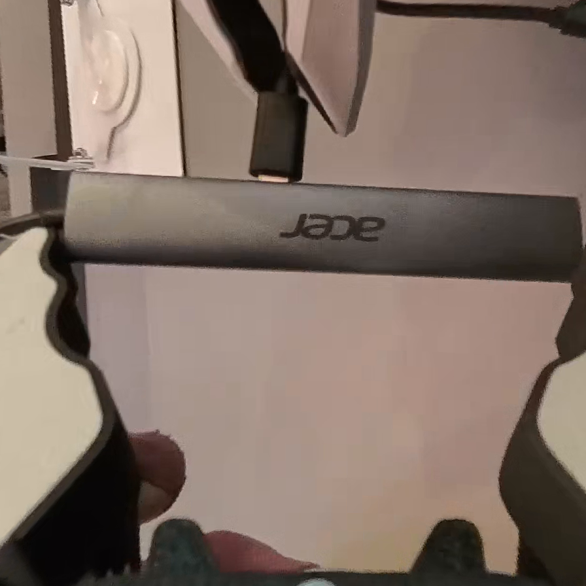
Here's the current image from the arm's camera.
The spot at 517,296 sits 223 mm from the camera.
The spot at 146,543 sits 496 mm from the camera.
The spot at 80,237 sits 119 mm from the camera.
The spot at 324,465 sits 322 mm from the camera.
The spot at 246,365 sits 361 mm from the camera.
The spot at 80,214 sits 119 mm from the camera.
